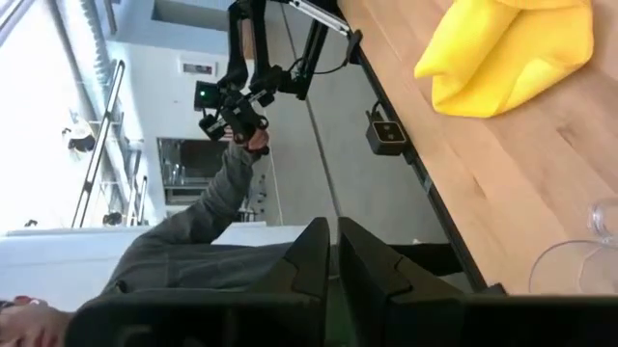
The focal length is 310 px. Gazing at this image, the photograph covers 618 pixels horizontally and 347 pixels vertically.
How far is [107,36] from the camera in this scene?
445.7 cm

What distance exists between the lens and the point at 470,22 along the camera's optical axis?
0.964ft

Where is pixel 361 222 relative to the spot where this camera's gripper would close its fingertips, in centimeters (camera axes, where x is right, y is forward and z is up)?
(37.1, 205.9, -29.8)

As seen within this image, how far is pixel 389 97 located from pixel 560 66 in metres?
0.269

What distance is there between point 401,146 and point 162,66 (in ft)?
16.731

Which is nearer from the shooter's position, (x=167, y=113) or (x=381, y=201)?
(x=381, y=201)

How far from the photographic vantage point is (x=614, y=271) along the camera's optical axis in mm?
226

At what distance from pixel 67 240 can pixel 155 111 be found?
3262 millimetres

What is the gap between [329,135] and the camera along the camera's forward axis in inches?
106.18

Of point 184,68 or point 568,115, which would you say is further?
point 184,68

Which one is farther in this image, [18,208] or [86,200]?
[86,200]

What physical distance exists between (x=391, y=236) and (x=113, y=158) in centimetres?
402.1

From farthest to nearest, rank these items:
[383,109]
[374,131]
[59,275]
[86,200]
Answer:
[86,200] > [59,275] > [383,109] > [374,131]

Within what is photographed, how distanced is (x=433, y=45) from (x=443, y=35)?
1.4cm

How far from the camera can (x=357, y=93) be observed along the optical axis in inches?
87.91

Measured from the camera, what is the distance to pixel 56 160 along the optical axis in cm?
362.7

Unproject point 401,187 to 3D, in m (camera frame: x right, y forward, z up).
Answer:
(0.530, 1.749, -0.061)

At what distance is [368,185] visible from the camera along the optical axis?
208.7cm

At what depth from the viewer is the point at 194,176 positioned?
4.849 metres

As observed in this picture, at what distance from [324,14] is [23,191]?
3.925 m

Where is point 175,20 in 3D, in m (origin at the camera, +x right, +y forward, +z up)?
(-2.073, 4.904, 2.468)

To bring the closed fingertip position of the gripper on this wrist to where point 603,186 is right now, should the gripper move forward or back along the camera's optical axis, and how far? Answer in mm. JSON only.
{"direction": "forward", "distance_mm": 125}

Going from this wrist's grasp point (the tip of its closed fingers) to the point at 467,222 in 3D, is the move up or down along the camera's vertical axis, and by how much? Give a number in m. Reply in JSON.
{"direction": "down", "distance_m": 0.034}

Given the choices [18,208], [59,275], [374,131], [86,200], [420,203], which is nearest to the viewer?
[374,131]

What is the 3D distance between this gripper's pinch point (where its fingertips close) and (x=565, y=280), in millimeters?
262

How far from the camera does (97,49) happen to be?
4.273 meters

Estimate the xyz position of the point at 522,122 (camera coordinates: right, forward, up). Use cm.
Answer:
(20.7, 29.6, 5.1)
